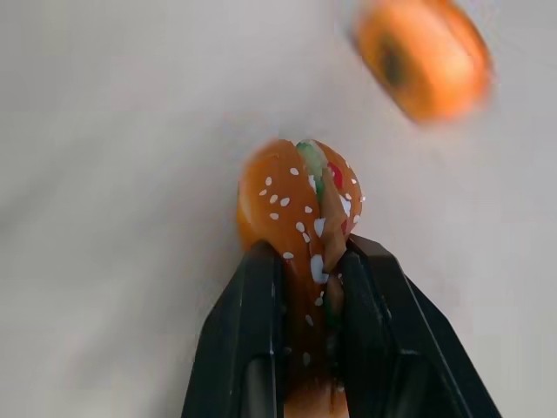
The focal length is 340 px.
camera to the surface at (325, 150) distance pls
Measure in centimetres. 9.9 centimetres
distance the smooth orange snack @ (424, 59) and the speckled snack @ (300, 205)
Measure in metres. 0.120 metres
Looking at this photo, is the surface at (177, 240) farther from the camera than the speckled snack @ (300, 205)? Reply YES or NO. YES
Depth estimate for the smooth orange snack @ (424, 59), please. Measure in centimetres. 15.8 centimetres
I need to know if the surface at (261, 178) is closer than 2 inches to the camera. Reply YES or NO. NO
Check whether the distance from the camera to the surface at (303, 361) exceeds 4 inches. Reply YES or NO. NO
